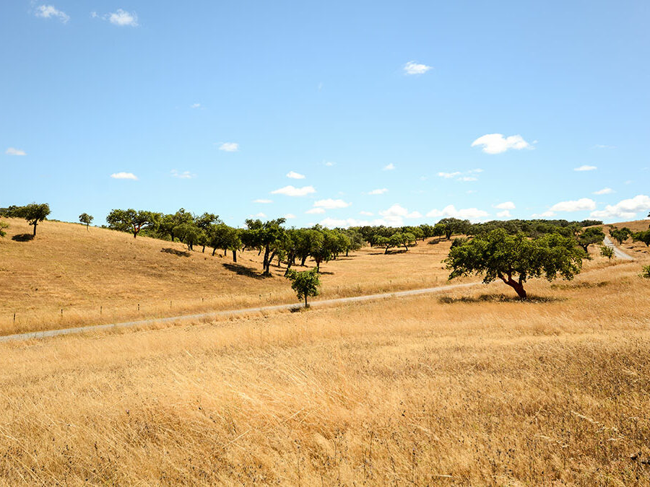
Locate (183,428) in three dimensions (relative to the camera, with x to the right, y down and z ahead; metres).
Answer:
(-2.13, 2.77, 5.17)

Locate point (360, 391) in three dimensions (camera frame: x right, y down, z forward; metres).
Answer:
(0.60, 2.64, 6.34)

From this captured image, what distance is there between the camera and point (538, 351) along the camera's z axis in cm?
872

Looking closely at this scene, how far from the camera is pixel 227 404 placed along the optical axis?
18.7 ft

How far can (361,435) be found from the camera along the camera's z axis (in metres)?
4.79

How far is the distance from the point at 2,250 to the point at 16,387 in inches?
2521

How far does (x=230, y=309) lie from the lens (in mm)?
34473

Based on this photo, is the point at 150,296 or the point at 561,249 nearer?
the point at 561,249

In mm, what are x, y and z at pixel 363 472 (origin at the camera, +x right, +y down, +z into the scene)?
(416, 2542, 3963)

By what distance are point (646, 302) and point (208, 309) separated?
32010 millimetres

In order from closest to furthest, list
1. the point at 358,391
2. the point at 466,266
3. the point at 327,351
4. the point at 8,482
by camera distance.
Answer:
the point at 8,482 < the point at 358,391 < the point at 327,351 < the point at 466,266

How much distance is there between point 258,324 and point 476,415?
57.0 ft

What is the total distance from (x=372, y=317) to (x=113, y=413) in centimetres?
1766

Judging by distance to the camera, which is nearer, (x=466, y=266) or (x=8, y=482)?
(x=8, y=482)

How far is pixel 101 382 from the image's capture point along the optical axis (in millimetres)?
8230

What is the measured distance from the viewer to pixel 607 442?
4.32 metres

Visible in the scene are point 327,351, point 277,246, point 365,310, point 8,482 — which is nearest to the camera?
point 8,482

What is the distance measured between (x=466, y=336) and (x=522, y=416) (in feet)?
26.9

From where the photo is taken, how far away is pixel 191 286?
52.3m

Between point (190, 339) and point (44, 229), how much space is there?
74213 millimetres

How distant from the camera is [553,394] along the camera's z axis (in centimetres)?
582

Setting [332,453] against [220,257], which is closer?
[332,453]

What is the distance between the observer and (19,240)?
198 ft
